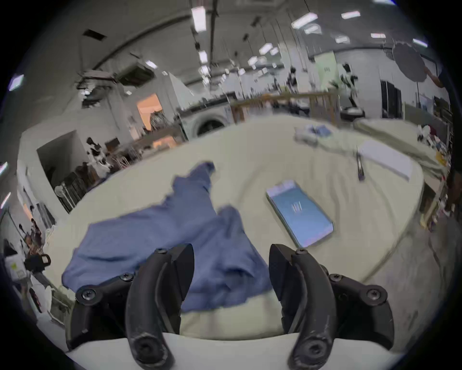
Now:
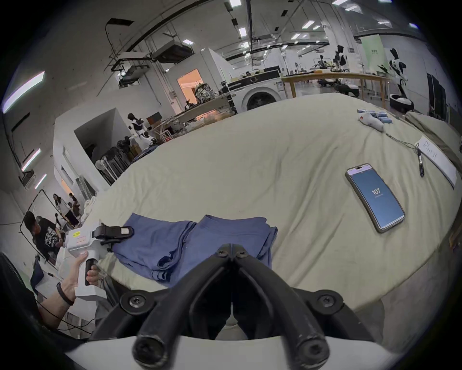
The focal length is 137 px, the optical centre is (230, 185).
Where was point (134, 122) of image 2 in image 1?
[92, 147]
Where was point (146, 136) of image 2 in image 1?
[104, 162]
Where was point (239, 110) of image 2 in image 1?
[190, 138]
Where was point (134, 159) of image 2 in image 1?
[91, 187]
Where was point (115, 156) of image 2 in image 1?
[74, 182]
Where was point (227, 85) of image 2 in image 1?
[179, 113]
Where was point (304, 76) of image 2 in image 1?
[253, 101]
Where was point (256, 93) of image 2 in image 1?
[206, 120]
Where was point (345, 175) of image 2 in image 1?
[265, 195]
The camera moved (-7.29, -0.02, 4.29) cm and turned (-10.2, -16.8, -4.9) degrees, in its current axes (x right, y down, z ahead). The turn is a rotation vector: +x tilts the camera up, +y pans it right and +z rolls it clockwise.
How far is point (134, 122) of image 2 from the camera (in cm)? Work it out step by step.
In image 1: (92, 147)
Lens distortion: too large to triangulate
Estimated depth ≈ 300.8 cm
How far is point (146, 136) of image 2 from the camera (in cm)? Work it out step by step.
In image 1: (104, 162)
Lens distortion: too large to triangulate
Estimated depth ≈ 340.5 cm
